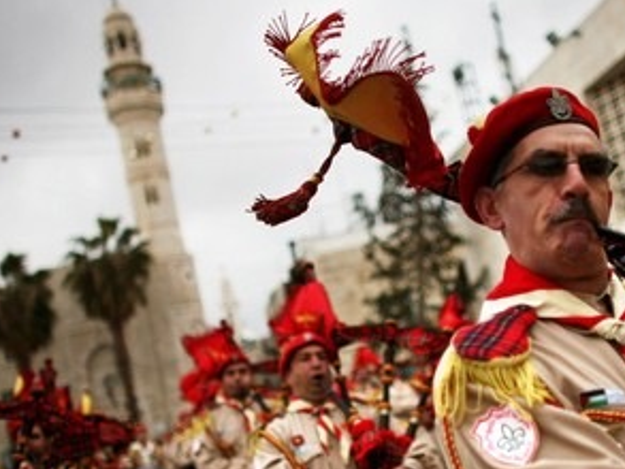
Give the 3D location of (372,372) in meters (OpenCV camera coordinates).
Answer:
(0.87, 2.00, 11.28)

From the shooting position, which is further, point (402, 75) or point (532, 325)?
point (402, 75)

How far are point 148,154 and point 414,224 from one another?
26.5 metres

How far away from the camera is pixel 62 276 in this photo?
1608 inches

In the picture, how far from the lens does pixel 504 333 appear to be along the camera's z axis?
1635mm

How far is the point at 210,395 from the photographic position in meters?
9.59

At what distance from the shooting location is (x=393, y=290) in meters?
32.2

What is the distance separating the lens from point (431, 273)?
103 ft

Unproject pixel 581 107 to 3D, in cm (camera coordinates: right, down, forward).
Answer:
(72, -34, 204)

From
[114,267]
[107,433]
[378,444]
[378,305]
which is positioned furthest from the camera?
[114,267]

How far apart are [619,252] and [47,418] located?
14.9 ft

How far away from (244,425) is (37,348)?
2838 centimetres

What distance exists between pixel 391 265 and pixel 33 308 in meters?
14.6

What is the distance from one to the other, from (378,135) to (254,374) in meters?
6.94

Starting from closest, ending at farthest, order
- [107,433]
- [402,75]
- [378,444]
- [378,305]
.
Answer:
[402,75]
[378,444]
[107,433]
[378,305]

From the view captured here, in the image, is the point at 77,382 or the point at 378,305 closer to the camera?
the point at 378,305

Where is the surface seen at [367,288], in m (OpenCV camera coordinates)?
(2.59, 2.52, 36.13)

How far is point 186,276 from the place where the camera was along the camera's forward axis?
50010mm

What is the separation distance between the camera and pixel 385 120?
2088 mm

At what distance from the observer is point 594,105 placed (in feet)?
63.3

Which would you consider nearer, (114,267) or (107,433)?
(107,433)

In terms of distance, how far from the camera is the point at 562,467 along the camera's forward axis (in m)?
1.37

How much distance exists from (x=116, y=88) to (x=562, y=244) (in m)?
54.7
